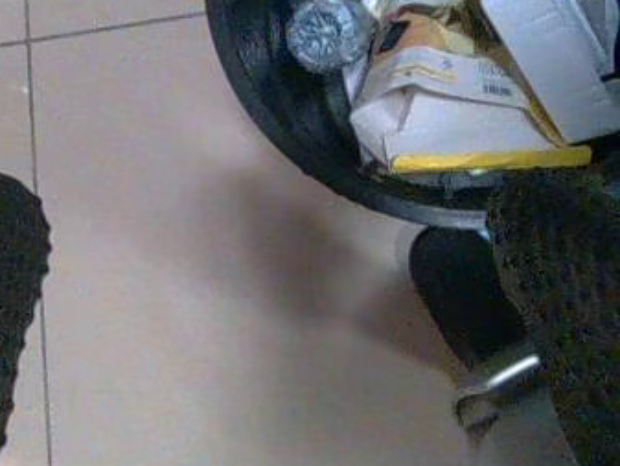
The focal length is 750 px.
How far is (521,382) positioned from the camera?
0.865ft

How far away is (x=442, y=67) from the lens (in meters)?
0.423

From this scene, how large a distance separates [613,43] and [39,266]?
1.405 feet

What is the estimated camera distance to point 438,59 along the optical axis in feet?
1.396

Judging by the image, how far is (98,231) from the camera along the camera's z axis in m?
0.629

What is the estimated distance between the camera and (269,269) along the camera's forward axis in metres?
0.612

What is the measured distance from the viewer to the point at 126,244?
24.65 inches

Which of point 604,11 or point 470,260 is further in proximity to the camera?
point 470,260

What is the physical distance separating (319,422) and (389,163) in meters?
0.276

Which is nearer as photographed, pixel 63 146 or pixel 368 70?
pixel 368 70

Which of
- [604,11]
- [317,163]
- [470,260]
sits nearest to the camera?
[317,163]

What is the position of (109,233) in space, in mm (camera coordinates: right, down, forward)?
(-172, 1, 627)

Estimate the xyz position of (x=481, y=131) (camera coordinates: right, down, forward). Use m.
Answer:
(0.094, -0.056, 0.426)

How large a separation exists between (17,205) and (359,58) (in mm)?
380

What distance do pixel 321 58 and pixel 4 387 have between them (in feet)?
1.244

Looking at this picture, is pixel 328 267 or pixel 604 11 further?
pixel 328 267

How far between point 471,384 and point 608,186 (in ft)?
0.410

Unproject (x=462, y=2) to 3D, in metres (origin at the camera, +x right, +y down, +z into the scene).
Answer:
(0.091, -0.138, 0.451)

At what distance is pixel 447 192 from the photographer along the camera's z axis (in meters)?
0.395

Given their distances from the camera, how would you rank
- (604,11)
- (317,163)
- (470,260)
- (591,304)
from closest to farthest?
(591,304) < (317,163) < (604,11) < (470,260)

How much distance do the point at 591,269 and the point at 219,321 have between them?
1.798 feet

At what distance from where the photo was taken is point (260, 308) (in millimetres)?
615

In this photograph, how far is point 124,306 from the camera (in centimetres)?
62.8
